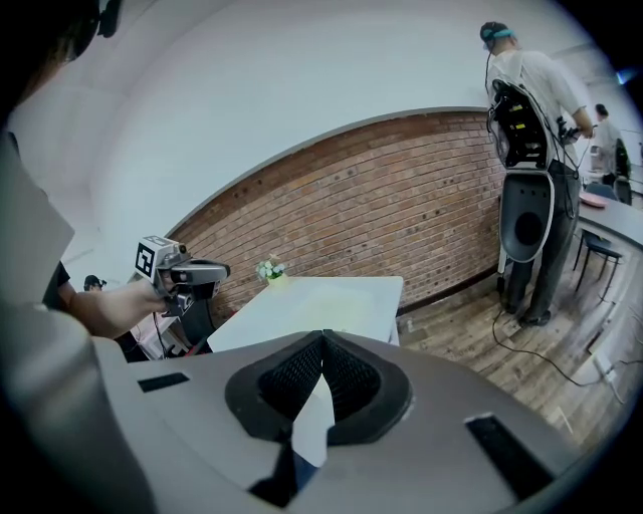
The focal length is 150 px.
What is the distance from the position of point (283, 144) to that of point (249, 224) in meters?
0.570

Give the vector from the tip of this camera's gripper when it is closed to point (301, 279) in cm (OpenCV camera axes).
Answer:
(-11.3, 7.6, 77.1)

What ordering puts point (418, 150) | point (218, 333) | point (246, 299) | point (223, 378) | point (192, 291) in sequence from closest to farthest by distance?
1. point (223, 378)
2. point (192, 291)
3. point (218, 333)
4. point (418, 150)
5. point (246, 299)

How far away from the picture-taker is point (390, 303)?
18.06 inches

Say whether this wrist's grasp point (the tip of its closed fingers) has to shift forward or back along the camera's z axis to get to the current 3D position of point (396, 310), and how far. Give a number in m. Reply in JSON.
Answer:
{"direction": "forward", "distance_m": 0.322}

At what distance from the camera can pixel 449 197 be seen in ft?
2.750

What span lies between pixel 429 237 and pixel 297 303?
99.2 cm

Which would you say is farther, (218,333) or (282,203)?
(282,203)

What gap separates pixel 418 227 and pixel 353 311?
854 mm

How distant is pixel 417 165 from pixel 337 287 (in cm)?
90.8

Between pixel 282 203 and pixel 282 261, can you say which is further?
pixel 282 261

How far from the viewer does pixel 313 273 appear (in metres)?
1.109

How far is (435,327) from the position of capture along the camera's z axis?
964 mm

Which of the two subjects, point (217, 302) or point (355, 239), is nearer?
point (355, 239)

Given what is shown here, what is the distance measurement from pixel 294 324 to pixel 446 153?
134.9cm

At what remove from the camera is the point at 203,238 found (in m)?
1.047

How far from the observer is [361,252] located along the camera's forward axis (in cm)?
102.9

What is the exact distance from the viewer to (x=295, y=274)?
44.13 inches

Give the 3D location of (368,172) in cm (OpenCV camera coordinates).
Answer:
(27.7, -51.9, 83.2)

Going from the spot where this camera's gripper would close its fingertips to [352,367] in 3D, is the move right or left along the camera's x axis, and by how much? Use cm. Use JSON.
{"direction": "right", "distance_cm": 2.2}

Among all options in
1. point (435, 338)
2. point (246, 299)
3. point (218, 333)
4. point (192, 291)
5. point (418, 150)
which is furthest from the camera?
point (246, 299)

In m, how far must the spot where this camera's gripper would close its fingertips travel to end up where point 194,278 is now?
0.248

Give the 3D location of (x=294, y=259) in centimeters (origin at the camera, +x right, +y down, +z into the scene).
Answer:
(-19.7, 1.4, 107.4)

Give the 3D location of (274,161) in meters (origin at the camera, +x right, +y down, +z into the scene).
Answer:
(-0.277, -0.563, 0.779)

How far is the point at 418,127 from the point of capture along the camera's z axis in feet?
2.265

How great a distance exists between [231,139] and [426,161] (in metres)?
1.184

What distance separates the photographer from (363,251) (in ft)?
3.366
